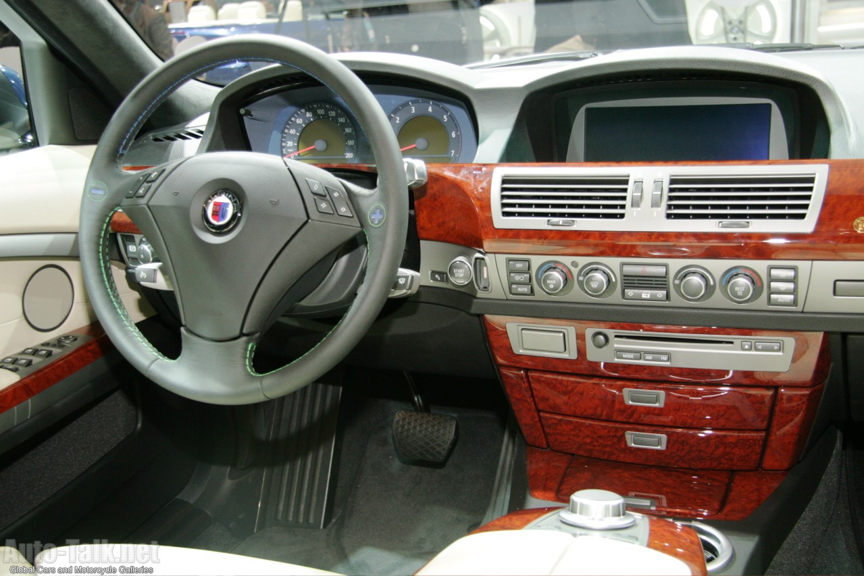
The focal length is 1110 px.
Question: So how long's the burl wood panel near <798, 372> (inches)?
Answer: Approximately 15.6 inches

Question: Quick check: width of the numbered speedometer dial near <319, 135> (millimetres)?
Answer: Approximately 98 millimetres

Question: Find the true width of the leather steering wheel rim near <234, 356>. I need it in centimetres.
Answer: Approximately 37.4 centimetres

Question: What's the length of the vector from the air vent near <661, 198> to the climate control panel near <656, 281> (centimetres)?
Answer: Approximately 9.7 centimetres

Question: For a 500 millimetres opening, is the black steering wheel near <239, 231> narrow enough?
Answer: Yep

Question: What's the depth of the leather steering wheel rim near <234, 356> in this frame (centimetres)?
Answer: Approximately 110.9 centimetres

